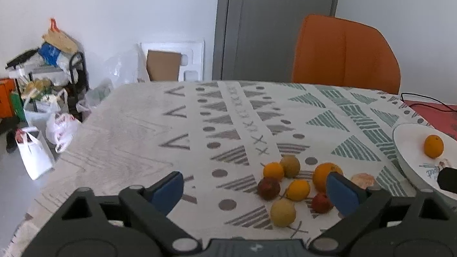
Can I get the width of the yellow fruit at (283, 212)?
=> The width across the yellow fruit at (283, 212) works out to 2.6 cm.
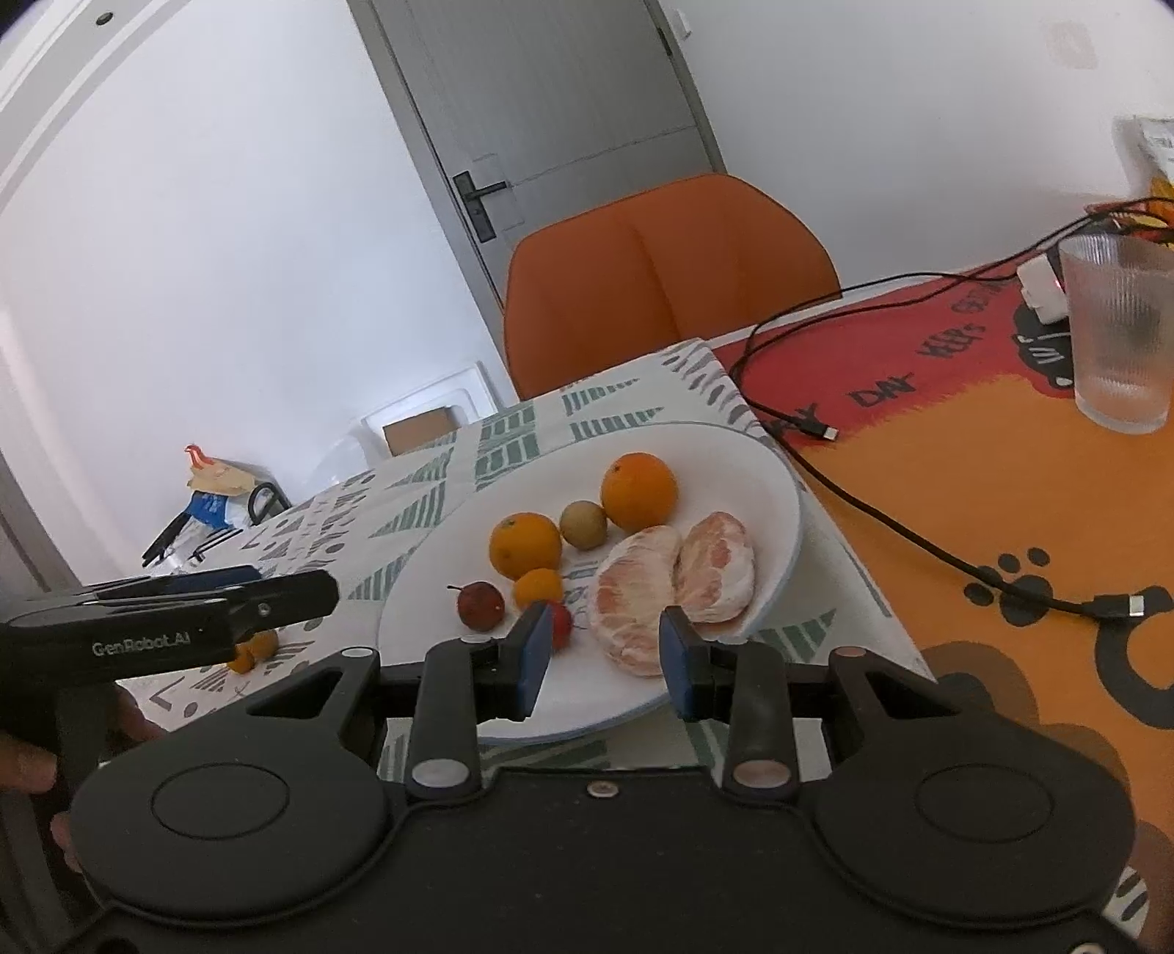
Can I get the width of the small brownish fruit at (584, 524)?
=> The width across the small brownish fruit at (584, 524) works out to 2.5 cm.
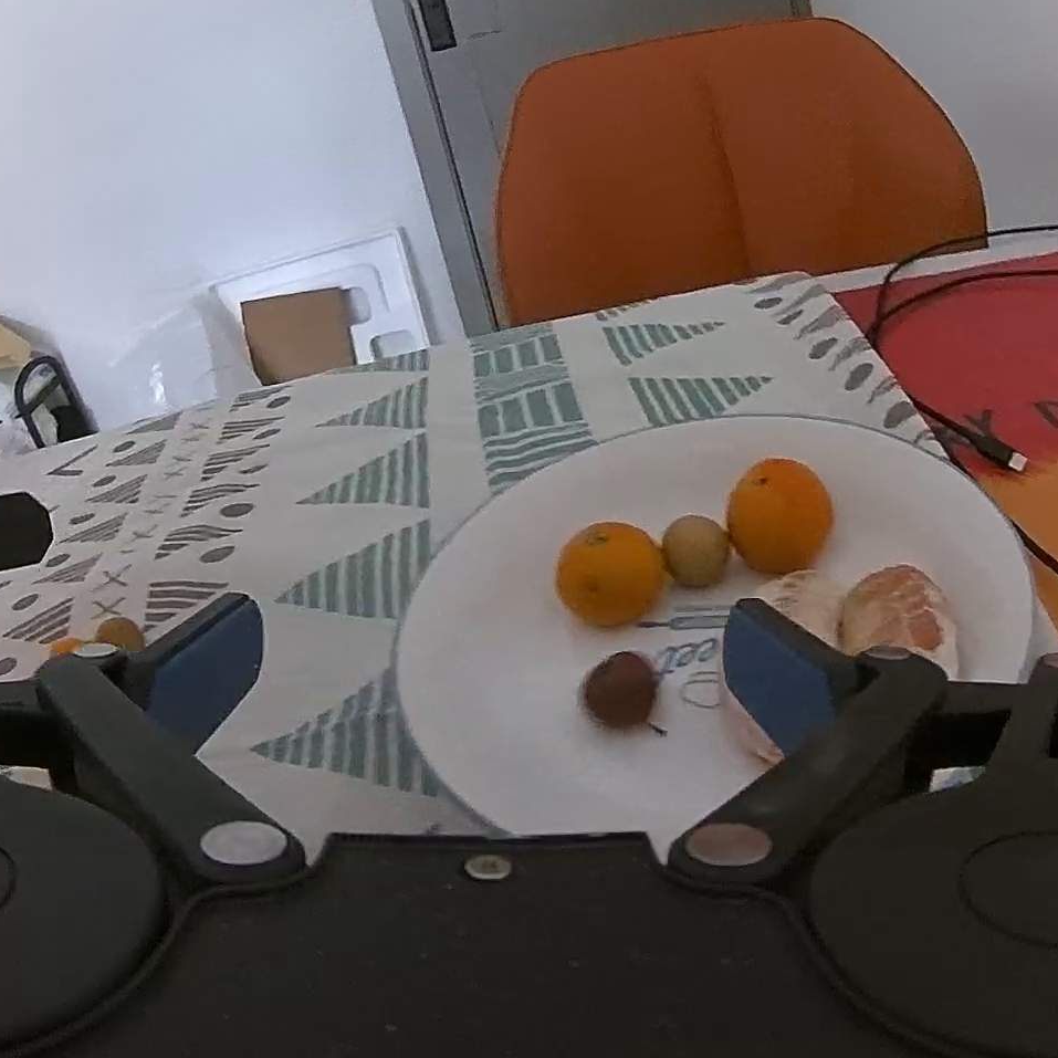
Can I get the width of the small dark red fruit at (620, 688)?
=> The width across the small dark red fruit at (620, 688) works out to 2.4 cm.
